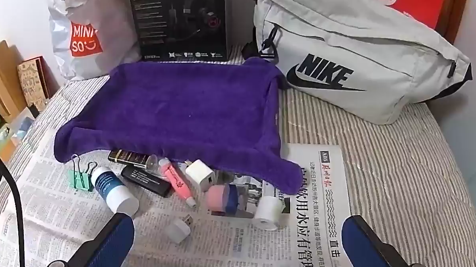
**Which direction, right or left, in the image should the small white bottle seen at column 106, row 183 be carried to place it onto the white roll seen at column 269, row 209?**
right

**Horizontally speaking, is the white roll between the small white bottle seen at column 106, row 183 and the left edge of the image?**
no

